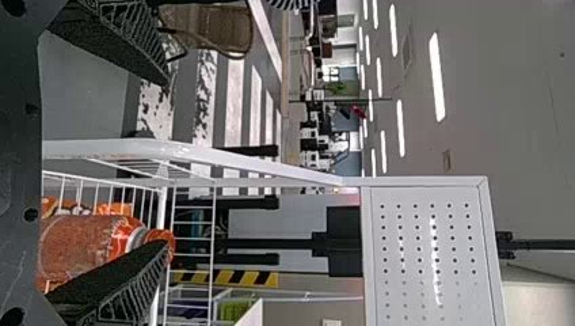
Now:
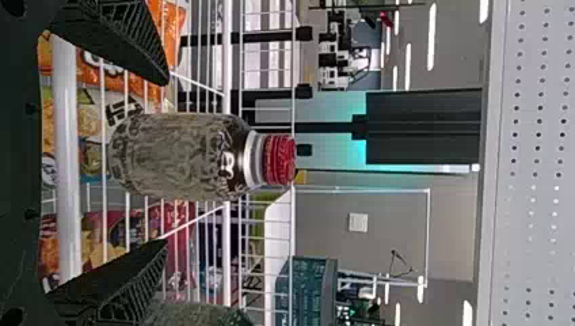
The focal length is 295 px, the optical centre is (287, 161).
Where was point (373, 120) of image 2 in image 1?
[332, 236]
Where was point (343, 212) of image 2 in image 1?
[317, 316]
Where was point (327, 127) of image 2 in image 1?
[288, 244]
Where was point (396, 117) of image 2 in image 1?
[353, 234]
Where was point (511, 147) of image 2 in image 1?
out of view
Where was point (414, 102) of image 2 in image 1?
hidden
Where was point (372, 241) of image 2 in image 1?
out of view
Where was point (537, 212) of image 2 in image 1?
out of view
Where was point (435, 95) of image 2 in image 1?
hidden
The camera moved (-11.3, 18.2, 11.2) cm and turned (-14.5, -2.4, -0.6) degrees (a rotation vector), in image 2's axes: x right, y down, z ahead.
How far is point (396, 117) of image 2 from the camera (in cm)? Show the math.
In image 1: (353, 234)
Lens distortion: small
Corrected for the turn = (353, 234) rotated by (14.5, 2.4, 0.6) degrees = (364, 159)
Parallax in y = 159 − 117 = 42 px
Pixels from centre = 159 − 161 = -2 px
Depth = (focal length × move down − pixels from centre × move ahead) ÷ parallax = (295 × 18.2 − (-2) × 11.2) ÷ 42 = (5369 − (-22.4)) ÷ 42 = 5391.4 ÷ 42 = 128.4 cm
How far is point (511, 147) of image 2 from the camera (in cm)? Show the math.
In image 1: out of view, so can't triangulate
Estimated depth ≈ 35.5 cm
